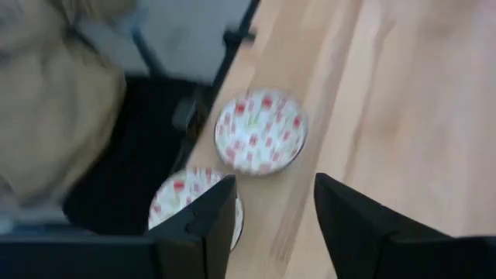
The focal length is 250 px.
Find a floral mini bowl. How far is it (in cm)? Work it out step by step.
Pixel: (262, 122)
Endpoints: (215, 132), (307, 132)
Apparent span = 307 − 215 = 92 px
Real span ≈ 12.4 cm
Distance = focal length × real span ÷ apparent span = 250 × 12.4 ÷ 92 = 33.7 cm
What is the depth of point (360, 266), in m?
0.068
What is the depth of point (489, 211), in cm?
29.8
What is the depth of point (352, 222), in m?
0.071
